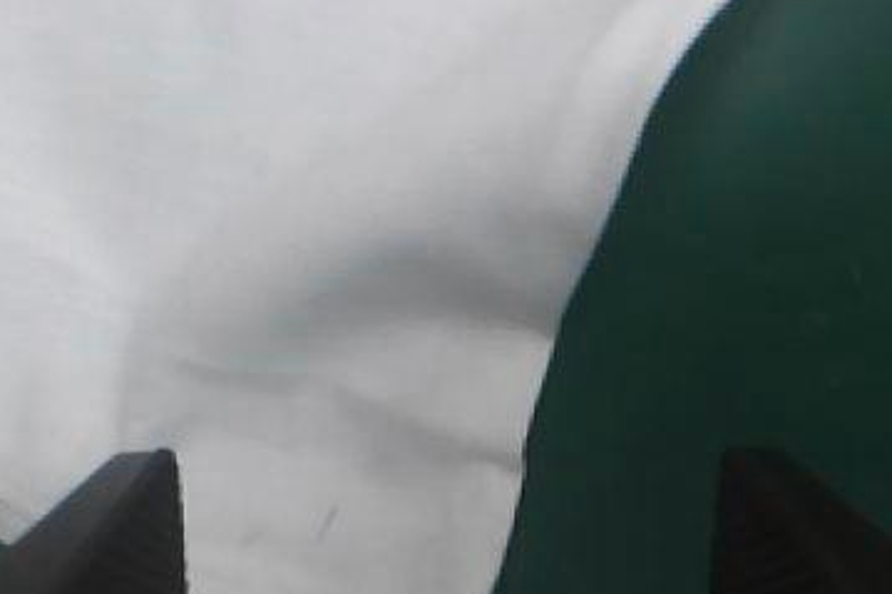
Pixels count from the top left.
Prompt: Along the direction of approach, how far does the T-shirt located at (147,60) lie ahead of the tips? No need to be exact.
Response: 7 cm.

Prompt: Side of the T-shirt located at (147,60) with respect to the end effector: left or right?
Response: Left.

